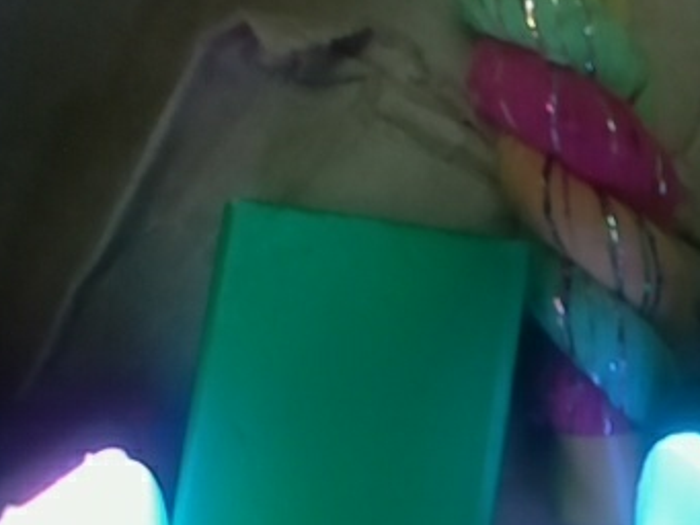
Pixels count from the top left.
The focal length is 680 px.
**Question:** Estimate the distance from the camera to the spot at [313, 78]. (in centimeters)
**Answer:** Looks like 10.2 centimetres.

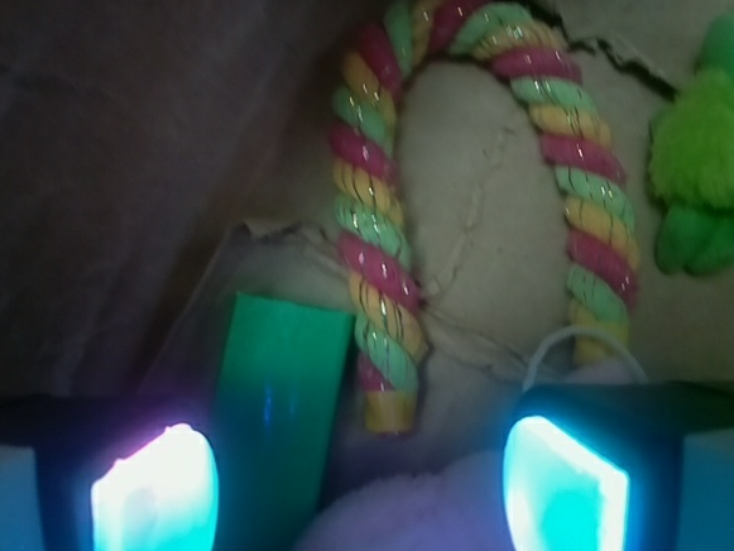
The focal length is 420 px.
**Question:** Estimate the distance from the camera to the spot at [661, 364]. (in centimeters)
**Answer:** Looks like 14.4 centimetres.

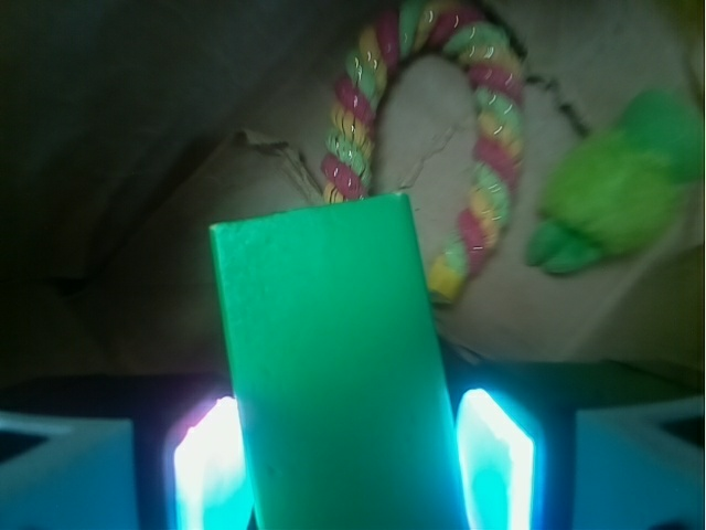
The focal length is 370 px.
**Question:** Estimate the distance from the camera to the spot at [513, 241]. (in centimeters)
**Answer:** Looks like 16.8 centimetres.

